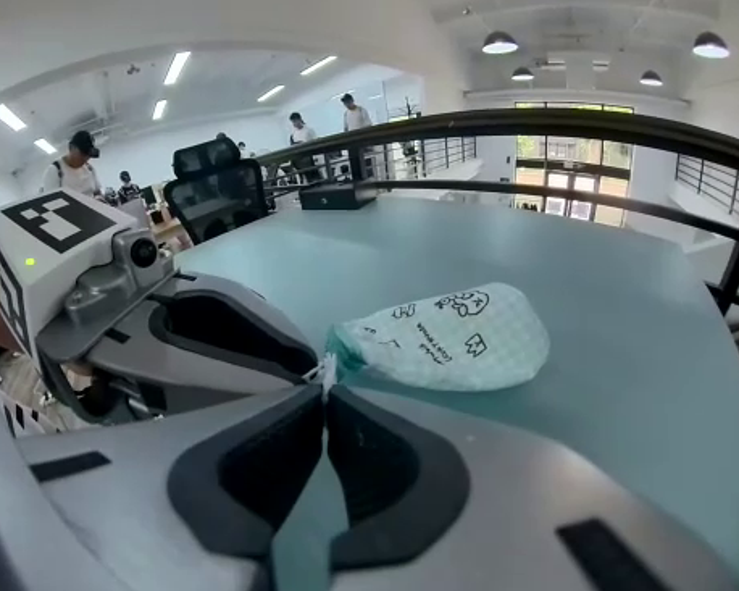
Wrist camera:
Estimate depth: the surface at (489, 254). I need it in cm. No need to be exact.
roughly 44cm
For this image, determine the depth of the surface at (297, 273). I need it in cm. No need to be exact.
roughly 45cm
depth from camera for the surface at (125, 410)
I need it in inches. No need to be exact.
roughly 4in
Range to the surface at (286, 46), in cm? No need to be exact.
roughly 187cm
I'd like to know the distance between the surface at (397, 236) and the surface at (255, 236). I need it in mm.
roughly 426mm
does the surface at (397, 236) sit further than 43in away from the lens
no
